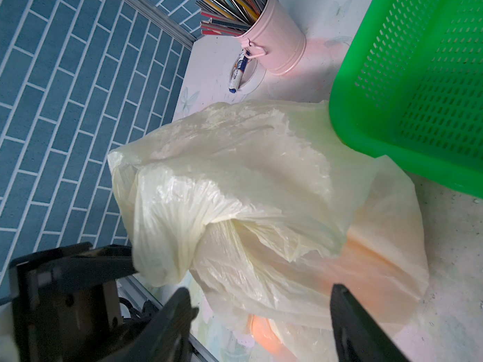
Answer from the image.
The lateral move that lines the hand up with the plastic bag at x=243, y=180 is 0.7 cm to the left.
Measured along the approach axis, the fingertips are short of the plastic bag at x=243, y=180 by 7.6 cm.
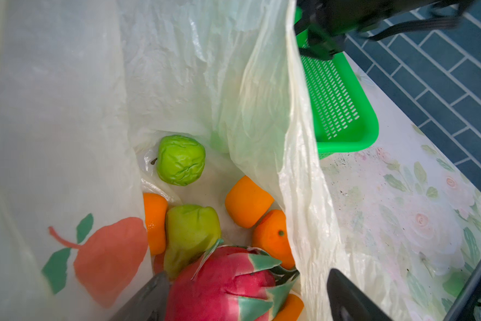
The lateral move that lines the hand up with the pink-red dragon fruit at x=223, y=283 is 2.0 cm to the left.
Measured along the approach axis, the fingertips are short of the pink-red dragon fruit at x=223, y=283 by 5.2 cm.
